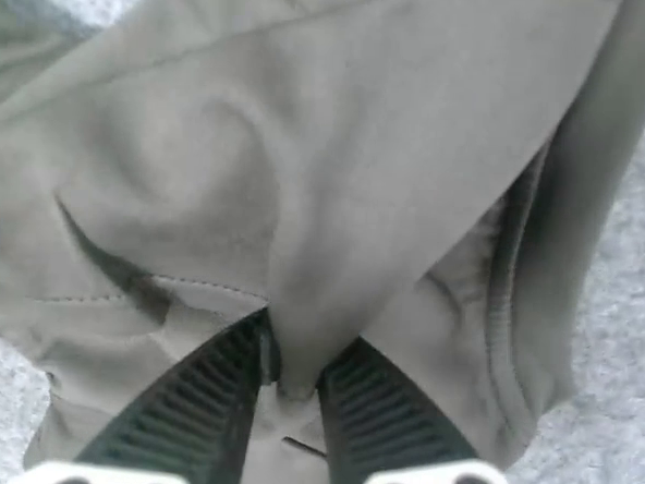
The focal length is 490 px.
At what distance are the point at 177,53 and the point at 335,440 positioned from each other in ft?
0.315

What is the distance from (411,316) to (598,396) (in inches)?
3.09

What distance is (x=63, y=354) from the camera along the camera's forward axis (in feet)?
0.524

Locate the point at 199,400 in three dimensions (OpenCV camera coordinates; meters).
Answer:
(-0.023, 0.030, 0.094)

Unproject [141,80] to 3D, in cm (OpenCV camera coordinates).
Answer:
(-4.5, -4.0, 12.4)

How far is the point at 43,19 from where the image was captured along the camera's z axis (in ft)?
0.397

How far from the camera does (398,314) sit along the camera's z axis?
15.0 cm

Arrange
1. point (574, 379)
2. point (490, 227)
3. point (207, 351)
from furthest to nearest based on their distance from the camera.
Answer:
point (574, 379)
point (490, 227)
point (207, 351)

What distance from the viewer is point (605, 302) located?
0.509 ft

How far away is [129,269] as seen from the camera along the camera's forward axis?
15.0cm

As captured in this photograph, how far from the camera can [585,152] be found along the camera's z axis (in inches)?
4.93

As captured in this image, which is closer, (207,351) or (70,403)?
(207,351)

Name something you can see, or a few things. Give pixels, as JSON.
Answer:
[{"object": "shirt", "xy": [292, 177]}]

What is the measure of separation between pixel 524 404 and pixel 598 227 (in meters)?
0.062

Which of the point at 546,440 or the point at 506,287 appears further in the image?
the point at 546,440

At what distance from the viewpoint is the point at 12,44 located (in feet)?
0.394

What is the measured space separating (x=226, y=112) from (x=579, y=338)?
0.424 feet

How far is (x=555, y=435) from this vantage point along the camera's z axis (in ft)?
0.587
